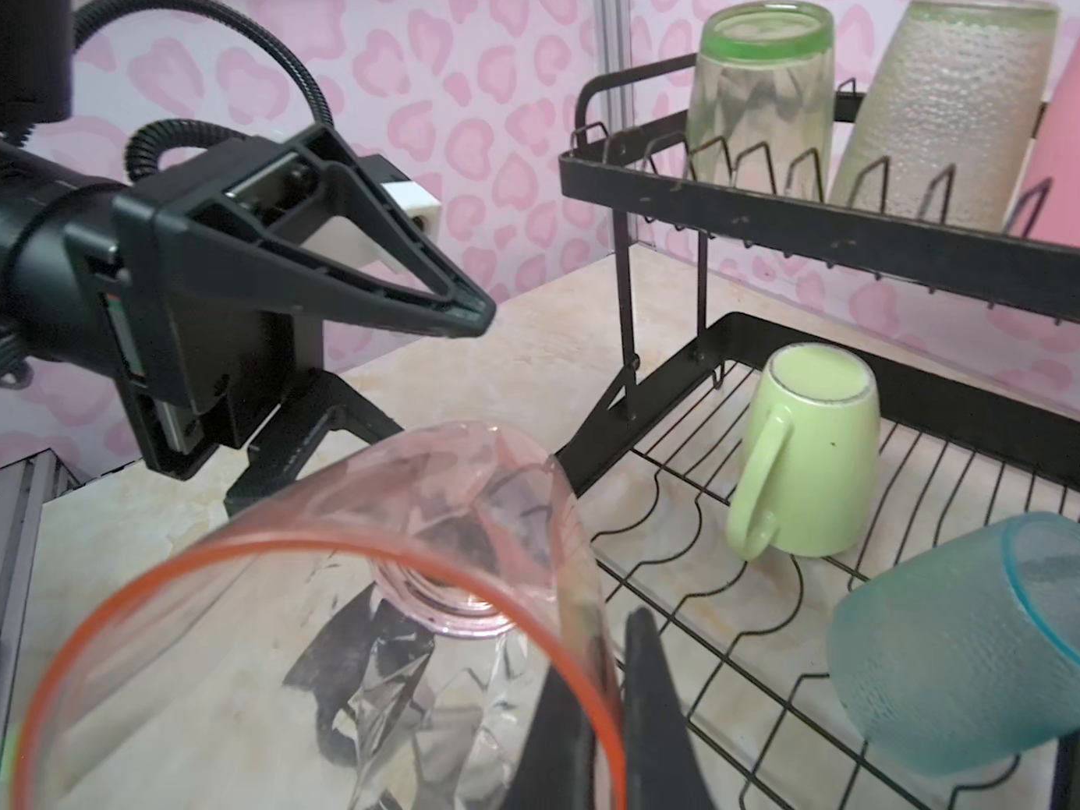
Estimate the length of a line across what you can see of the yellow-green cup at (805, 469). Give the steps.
Real size ≈ 12.1 cm
Endpoints: (790, 553), (829, 345)
Size in pixels = √((829 - 790)² + (553 - 345)²) = 212 px
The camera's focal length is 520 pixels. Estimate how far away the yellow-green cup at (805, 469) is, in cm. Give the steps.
Distance = focal length × real size / size in pixels = 520 × 12.1 / 212 = 29.7 cm
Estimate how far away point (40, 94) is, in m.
0.161
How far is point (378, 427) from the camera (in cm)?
22.7
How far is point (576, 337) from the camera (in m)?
0.604
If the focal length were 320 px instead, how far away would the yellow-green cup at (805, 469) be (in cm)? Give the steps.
Distance = focal length × real size / size in pixels = 320 × 12.1 / 212 = 18.3 cm
